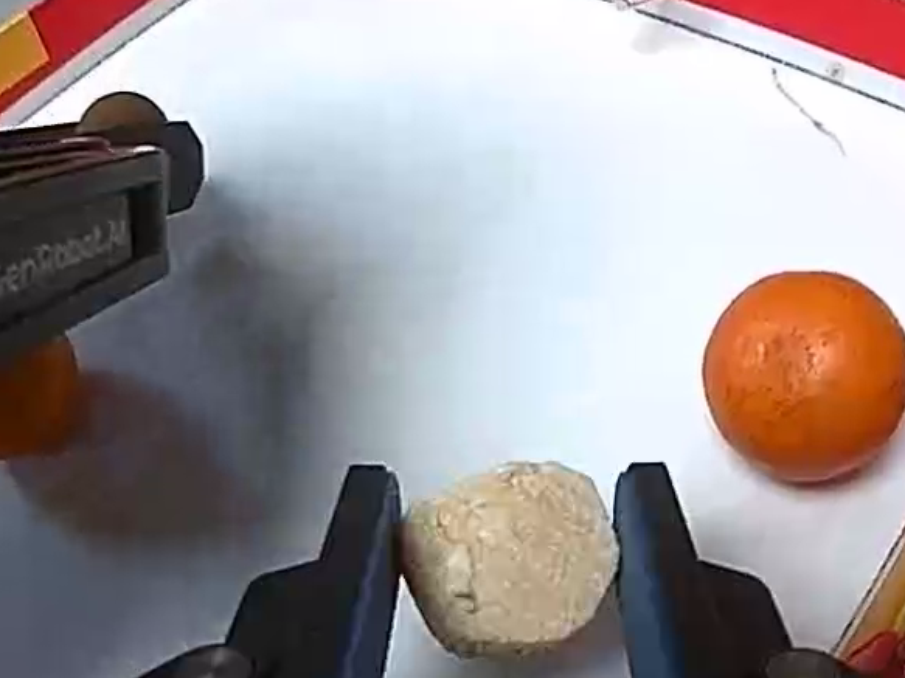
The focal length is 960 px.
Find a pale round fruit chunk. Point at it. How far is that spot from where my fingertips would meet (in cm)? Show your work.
Where the fingertips would meet: pixel (507, 519), depth ~ 12.9 cm
Pale round fruit chunk: pixel (506, 559), depth ~ 11.3 cm
Ahead = object depth - fingertip depth = 11.3 - 12.9 = -1.6 cm
Right of the fingertips ~ 0.0 cm
Down from the fingertips ~ 0.0 cm
Total distance = sqrt(ahead**2 + right**2 + down**2) = sqrt((-1.6)**2 + 0.0**2 + 0.0**2) = 1.6 cm
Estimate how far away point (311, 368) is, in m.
0.18
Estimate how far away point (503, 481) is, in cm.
11.8
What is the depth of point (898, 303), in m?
0.18
